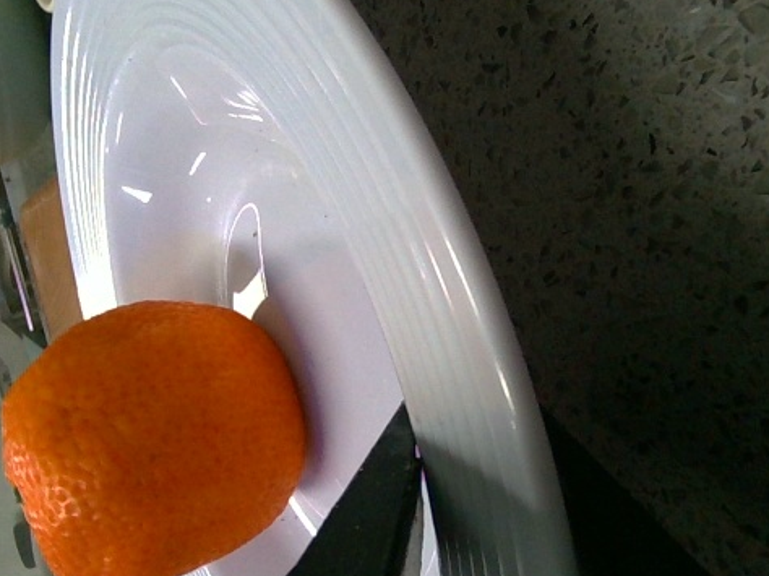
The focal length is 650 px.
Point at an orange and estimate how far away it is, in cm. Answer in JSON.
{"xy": [154, 424], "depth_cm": 13.8}
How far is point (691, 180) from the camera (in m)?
0.083
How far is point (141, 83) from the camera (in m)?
0.153
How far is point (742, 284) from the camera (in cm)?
8.1
